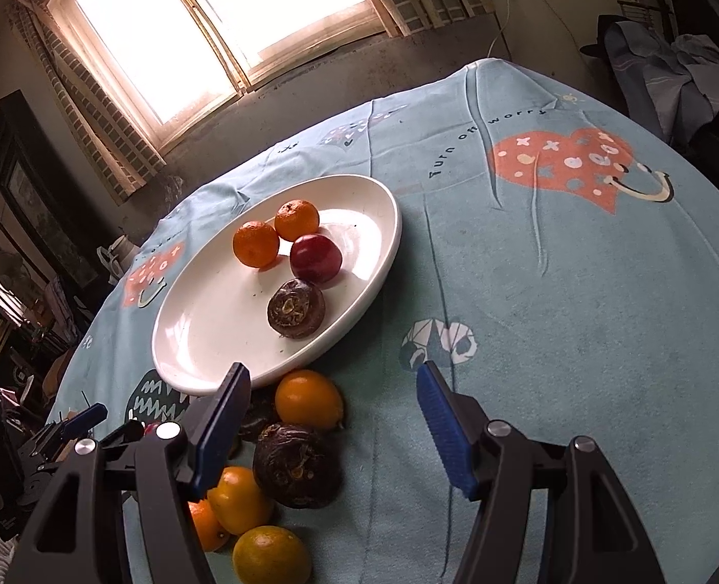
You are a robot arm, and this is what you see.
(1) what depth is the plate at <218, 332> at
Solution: The depth is 10.4 inches.
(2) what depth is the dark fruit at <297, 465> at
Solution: The depth is 5.2 inches.
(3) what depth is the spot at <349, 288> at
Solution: The depth is 9.1 inches.
